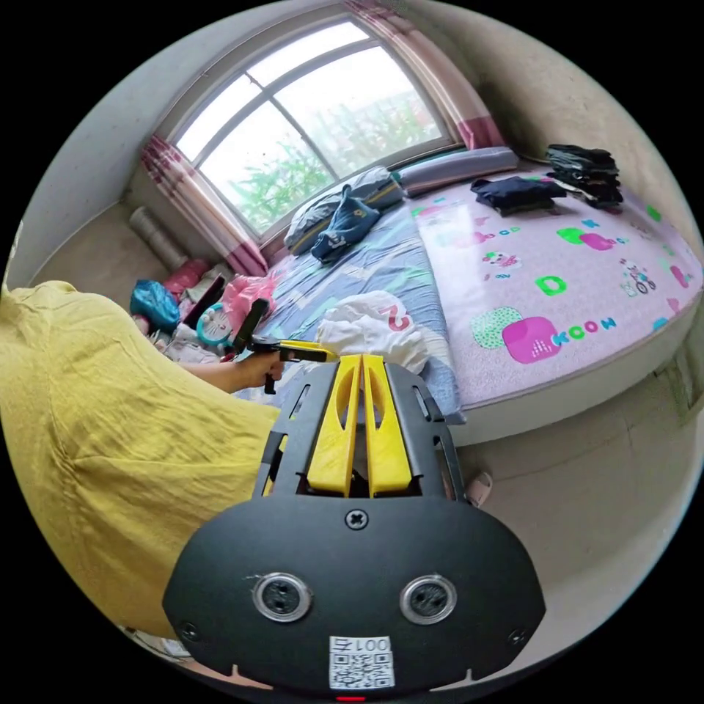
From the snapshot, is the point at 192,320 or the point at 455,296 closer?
the point at 455,296

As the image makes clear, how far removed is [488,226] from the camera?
60.2cm

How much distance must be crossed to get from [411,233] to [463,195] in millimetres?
550

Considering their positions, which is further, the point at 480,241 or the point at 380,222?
the point at 380,222

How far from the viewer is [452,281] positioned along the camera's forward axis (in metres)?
0.557

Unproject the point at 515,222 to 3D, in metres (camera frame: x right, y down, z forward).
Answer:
(0.617, -0.524, 0.536)

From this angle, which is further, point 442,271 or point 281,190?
point 281,190

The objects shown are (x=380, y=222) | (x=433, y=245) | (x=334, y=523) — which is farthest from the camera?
(x=380, y=222)

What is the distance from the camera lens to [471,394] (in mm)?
374

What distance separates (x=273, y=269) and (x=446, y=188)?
64.11 inches

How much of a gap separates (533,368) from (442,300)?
0.309 metres

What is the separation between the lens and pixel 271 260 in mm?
2052

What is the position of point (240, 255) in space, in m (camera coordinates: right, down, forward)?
(-1.157, -1.057, 1.761)

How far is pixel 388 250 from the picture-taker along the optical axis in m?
0.768

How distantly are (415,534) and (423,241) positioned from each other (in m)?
0.944

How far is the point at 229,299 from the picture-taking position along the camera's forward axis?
105.9 centimetres

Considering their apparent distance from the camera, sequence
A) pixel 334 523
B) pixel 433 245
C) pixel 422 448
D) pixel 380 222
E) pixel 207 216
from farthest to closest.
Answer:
1. pixel 207 216
2. pixel 380 222
3. pixel 433 245
4. pixel 422 448
5. pixel 334 523

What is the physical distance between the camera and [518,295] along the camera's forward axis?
411 mm

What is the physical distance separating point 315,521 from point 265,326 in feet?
3.575

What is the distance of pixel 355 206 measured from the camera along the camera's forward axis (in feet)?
3.056

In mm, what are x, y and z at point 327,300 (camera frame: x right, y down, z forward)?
(-106, -231, 781)

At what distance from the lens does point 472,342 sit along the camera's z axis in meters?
0.427

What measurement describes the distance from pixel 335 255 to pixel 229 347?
847mm
